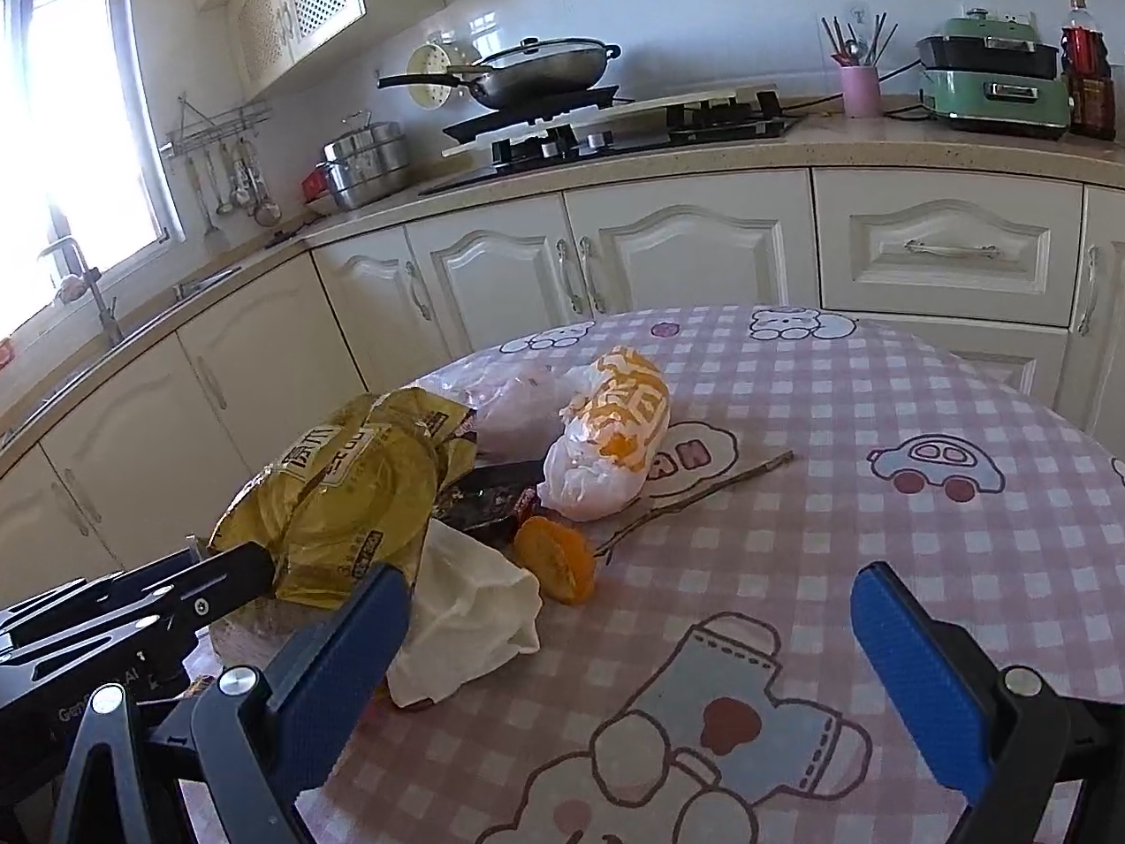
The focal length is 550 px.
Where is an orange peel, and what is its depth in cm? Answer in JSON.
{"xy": [555, 555], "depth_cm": 20.9}
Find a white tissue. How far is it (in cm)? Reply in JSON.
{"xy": [471, 608], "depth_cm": 17.8}
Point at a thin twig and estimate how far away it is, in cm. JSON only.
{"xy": [692, 493], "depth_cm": 26.1}
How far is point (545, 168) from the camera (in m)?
0.902
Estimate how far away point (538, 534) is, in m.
0.214
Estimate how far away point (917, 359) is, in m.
0.308
